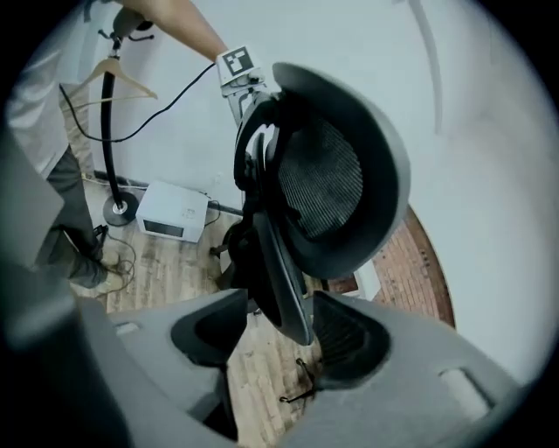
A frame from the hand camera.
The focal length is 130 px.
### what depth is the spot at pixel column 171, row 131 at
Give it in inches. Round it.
23 inches from the camera.

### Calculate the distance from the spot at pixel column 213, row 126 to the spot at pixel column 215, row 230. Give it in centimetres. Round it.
Approximately 89 centimetres.

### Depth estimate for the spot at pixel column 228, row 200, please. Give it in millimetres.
It's 1229 millimetres away.

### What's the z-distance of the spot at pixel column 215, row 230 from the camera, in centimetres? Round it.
Close to 119 centimetres.

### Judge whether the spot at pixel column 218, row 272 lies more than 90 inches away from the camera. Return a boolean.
False

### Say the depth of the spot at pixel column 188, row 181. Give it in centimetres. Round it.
The camera is 91 centimetres from the spot at pixel column 188, row 181.

